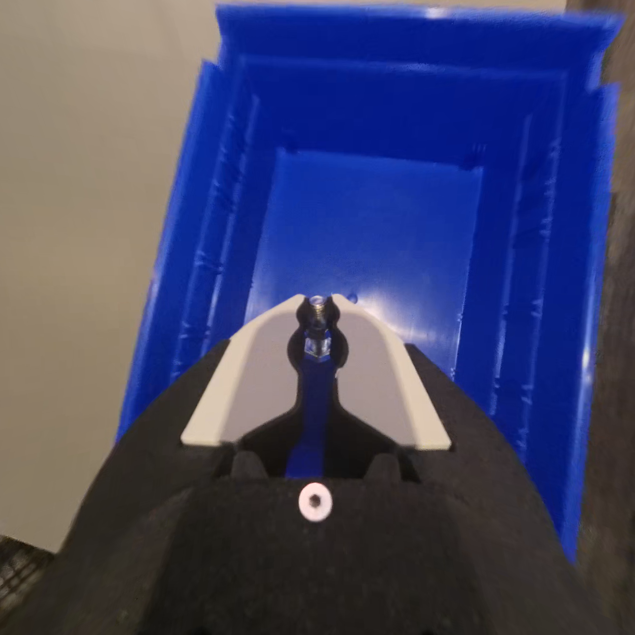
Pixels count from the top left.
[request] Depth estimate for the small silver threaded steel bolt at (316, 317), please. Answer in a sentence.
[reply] Its depth is about 128 millimeters.
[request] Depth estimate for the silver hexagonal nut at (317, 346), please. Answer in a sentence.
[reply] Its depth is about 144 millimeters.
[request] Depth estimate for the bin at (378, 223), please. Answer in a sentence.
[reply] Its depth is about 232 millimeters.
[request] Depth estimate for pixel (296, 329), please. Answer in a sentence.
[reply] Its depth is about 101 millimeters.
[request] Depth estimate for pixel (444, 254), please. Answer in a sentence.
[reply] Its depth is about 224 millimeters.
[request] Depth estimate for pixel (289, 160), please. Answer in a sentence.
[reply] Its depth is about 246 millimeters.
